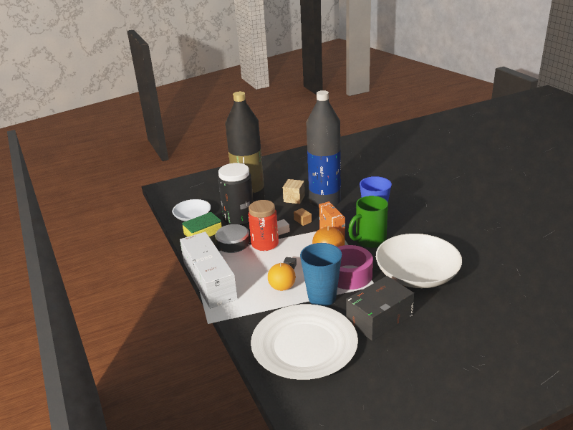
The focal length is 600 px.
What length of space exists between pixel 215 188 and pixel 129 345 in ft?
2.859

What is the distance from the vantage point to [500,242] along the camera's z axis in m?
1.443

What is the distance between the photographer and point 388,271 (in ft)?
4.418

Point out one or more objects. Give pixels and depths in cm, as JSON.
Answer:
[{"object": "jar", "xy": [235, 193], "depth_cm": 151.3}, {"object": "box", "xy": [331, 218], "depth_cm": 143.9}, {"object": "block", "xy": [294, 191], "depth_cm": 163.4}, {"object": "bottle", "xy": [324, 153], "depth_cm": 154.0}]

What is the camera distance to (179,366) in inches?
85.34

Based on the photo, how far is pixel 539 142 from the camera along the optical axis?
1896 mm

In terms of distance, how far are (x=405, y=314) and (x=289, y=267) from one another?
26.9cm

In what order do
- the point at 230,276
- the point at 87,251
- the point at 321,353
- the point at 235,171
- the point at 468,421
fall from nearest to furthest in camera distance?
the point at 468,421
the point at 321,353
the point at 230,276
the point at 235,171
the point at 87,251

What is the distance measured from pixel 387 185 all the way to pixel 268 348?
0.595 m

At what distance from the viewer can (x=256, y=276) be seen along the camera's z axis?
1381 mm

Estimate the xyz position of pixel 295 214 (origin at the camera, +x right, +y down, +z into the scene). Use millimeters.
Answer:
(23, -1, 1564)

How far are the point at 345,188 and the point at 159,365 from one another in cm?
100.5

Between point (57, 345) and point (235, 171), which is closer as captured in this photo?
point (57, 345)

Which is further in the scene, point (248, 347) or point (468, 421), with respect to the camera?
point (248, 347)

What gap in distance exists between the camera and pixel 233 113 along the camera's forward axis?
153.4 cm

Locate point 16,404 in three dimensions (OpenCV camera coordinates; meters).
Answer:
(-0.930, 0.653, 2.057)

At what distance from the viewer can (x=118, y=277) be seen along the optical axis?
2646 millimetres

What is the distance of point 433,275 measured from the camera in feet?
4.401
